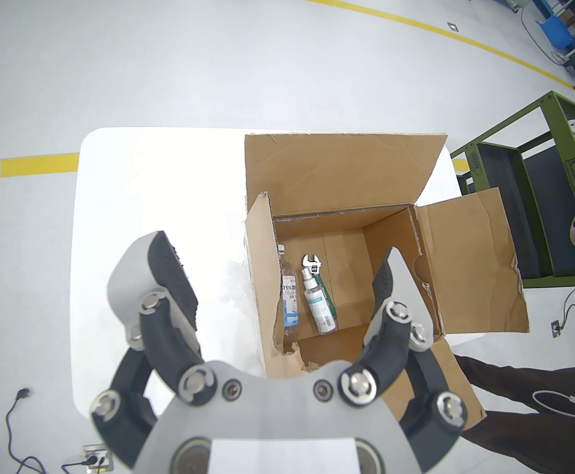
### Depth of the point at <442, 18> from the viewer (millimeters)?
approx. 2001 mm

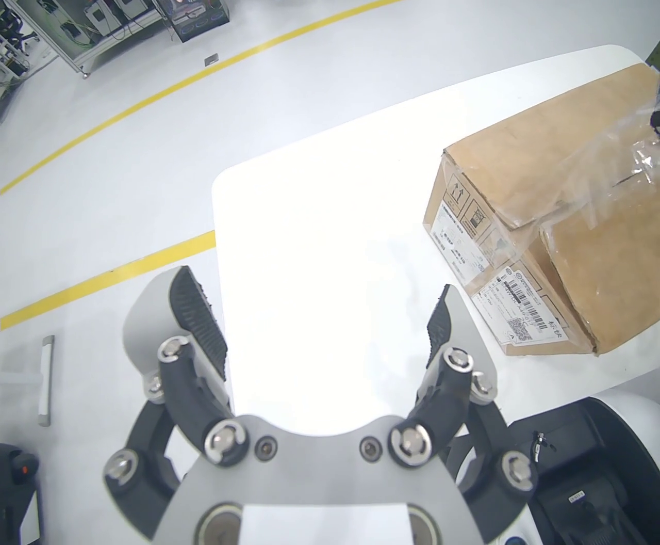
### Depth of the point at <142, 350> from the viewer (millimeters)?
approx. 82 mm

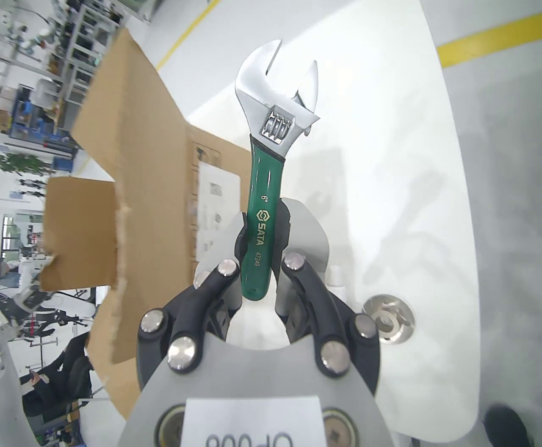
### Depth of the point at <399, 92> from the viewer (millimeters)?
approx. 236 mm

